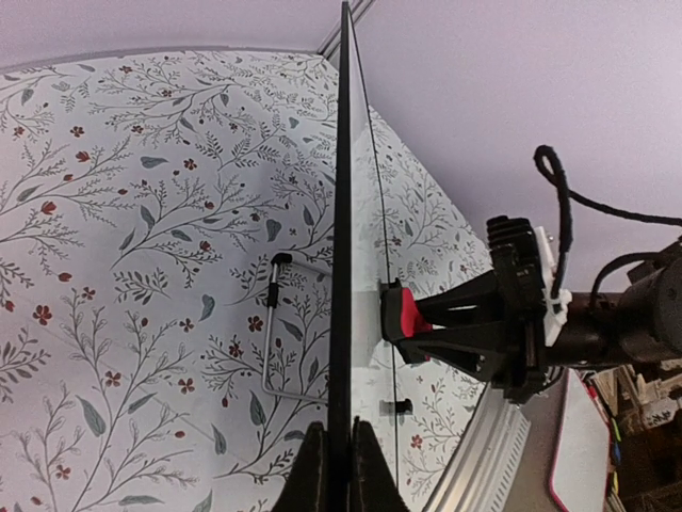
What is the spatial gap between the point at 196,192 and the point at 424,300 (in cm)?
26.7

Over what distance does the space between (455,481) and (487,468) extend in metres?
0.07

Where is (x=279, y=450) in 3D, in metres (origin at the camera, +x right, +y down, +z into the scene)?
(-0.051, 0.175, 0.284)

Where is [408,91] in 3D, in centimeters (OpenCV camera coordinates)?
(15.8, -35.6, 74.7)

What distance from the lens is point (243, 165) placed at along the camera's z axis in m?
0.44

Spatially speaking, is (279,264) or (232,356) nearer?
(232,356)

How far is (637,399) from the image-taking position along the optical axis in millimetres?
932

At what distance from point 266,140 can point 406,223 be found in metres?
0.26

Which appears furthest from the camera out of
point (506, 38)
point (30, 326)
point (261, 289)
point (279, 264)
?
point (506, 38)

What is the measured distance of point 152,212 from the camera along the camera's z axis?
332 mm

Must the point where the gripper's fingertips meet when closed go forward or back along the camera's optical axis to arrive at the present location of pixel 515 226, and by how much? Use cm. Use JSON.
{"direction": "forward", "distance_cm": 8.3}

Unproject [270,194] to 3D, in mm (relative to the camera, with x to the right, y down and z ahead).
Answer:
(-84, -70, 441)

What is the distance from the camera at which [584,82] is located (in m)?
0.53

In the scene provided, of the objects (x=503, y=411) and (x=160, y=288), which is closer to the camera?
(x=160, y=288)

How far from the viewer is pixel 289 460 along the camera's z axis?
283mm

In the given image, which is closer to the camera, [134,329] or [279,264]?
[134,329]

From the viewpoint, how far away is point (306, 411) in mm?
320

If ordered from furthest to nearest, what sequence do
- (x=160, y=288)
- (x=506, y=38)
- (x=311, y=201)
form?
(x=506, y=38) → (x=311, y=201) → (x=160, y=288)

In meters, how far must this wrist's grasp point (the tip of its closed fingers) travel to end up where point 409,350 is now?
0.18

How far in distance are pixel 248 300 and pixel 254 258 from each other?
5.0 cm

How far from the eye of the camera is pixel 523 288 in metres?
0.18

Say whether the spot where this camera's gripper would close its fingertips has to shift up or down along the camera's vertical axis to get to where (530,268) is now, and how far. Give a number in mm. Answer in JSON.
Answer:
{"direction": "up", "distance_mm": 43}

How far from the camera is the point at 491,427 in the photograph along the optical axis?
1.478 feet

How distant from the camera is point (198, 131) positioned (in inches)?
16.69

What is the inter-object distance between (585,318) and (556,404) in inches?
20.98

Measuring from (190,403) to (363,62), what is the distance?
794 mm

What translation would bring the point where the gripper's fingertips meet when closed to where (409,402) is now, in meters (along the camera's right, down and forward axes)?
(0.078, 0.114, 0.277)
